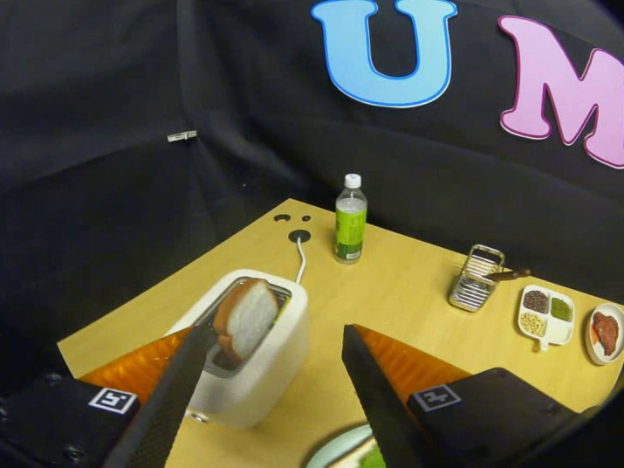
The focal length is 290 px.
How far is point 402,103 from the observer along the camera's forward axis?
540 mm

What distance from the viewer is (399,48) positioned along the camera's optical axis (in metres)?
0.457

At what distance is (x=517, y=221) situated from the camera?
533 millimetres

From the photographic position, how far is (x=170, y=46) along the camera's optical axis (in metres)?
0.684

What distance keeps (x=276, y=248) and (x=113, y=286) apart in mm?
656

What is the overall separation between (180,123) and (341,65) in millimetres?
609

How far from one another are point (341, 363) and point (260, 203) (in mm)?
743

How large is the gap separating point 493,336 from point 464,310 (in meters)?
0.090

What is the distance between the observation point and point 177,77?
76.6cm

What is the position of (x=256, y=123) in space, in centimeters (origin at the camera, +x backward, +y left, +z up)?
(-80.1, 16.5, 38.6)

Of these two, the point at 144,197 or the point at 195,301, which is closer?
the point at 195,301

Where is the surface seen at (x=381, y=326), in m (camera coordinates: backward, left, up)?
(-0.471, -0.126, -0.188)

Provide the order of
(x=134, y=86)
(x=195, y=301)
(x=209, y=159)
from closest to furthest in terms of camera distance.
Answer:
(x=195, y=301), (x=134, y=86), (x=209, y=159)

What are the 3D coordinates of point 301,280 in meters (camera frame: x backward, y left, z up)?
(-0.582, 0.020, -0.110)

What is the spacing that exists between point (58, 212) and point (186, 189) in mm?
480

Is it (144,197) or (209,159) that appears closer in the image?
(144,197)

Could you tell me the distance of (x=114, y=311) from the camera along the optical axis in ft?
1.557

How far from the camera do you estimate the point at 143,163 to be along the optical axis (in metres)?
0.795

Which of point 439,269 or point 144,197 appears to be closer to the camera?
point 439,269

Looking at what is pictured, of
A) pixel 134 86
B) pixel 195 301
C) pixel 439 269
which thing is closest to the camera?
pixel 195 301

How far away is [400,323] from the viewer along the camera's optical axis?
0.475m

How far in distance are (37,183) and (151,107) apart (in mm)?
467

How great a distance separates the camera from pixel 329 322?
48.6 centimetres
